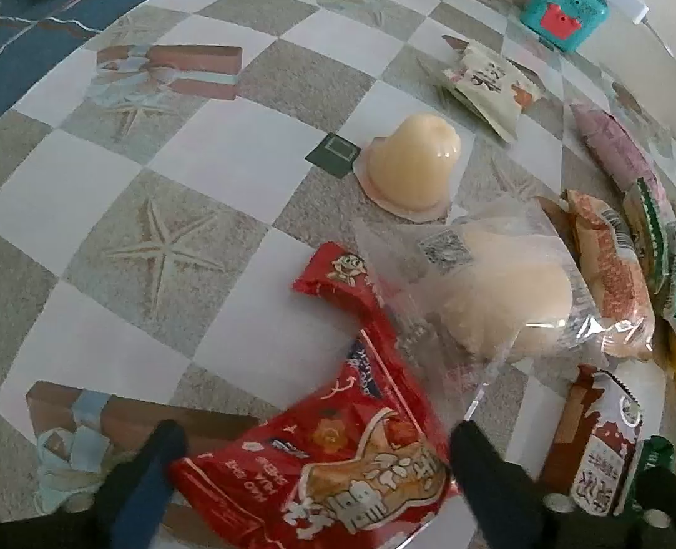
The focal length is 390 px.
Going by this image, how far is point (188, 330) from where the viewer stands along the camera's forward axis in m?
0.130

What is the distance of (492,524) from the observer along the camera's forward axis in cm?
6.8

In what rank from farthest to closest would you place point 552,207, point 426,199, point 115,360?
point 552,207 > point 426,199 > point 115,360

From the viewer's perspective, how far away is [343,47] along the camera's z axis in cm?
21.4

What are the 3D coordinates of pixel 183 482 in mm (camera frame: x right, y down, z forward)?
(-39, 52, 81)

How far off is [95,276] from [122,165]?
5.5 centimetres

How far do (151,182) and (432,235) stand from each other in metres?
0.117

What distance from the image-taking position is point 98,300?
12.5 cm

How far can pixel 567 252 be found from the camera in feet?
0.459

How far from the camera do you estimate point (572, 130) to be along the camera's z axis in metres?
0.251

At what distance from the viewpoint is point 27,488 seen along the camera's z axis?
90 millimetres

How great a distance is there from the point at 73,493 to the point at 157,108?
0.175 m

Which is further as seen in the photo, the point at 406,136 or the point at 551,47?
the point at 551,47

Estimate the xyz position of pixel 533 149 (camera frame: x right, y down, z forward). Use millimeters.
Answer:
(129, -86, 222)

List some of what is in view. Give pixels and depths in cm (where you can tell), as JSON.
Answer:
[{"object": "desk", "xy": [80, 156], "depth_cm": 14.6}, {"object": "clear bag", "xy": [498, 281]}]

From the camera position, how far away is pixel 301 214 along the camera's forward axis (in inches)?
6.25

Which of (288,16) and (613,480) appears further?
(288,16)

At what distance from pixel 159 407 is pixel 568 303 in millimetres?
156
